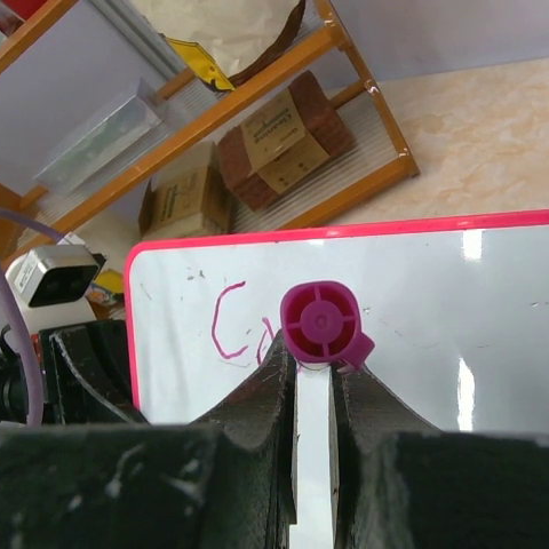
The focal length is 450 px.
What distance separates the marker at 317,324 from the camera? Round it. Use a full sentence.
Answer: The estimated depth of the marker at 317,324 from the camera is 10 cm.
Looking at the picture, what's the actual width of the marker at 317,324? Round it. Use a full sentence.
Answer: The breadth of the marker at 317,324 is about 2 cm.
